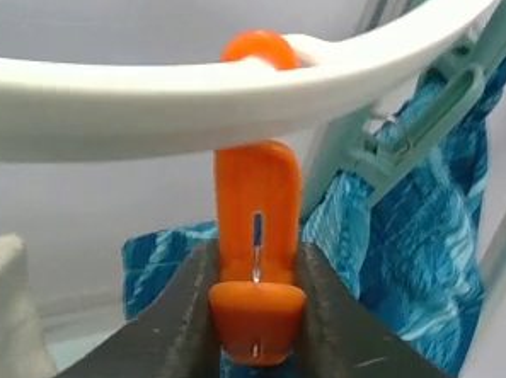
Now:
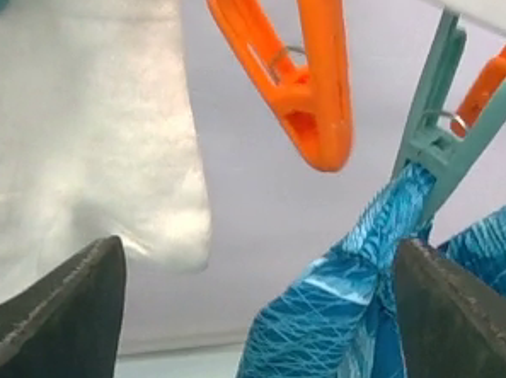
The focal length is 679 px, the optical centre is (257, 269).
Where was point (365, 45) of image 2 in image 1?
out of view
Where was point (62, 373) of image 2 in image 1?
on the gripper
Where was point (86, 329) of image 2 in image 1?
on the gripper
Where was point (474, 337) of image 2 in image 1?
on the gripper
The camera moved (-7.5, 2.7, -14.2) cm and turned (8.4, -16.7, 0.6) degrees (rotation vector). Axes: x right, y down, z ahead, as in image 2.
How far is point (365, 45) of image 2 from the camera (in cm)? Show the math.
Same point in image 1: out of view, so can't triangulate
Depth ≈ 52.9 cm
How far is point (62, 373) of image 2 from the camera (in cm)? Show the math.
Same point in image 1: it moves with the camera, so can't triangulate
Depth ≈ 10.7 cm
